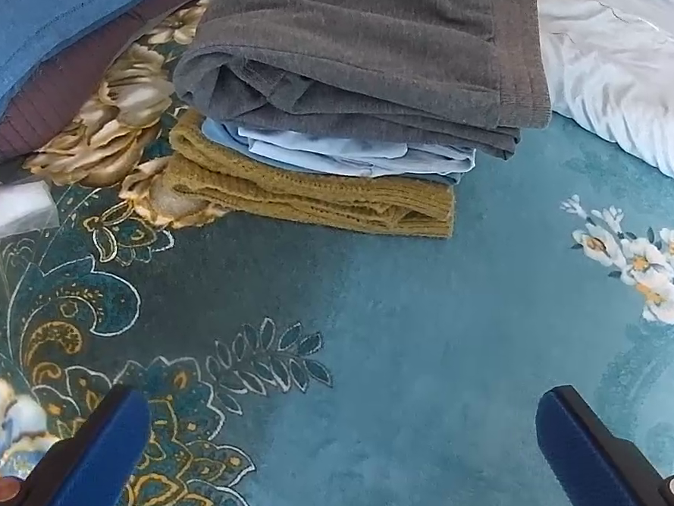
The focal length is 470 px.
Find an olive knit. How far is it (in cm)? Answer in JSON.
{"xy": [312, 191], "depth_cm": 39.0}
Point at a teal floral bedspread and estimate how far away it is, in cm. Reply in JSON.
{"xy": [380, 419], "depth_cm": 34.4}
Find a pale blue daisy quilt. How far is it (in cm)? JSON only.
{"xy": [646, 39], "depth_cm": 59.1}
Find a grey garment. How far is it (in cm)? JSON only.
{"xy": [365, 39], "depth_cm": 30.6}
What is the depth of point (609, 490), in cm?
7.1
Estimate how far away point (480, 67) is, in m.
0.30
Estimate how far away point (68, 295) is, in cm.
35.3
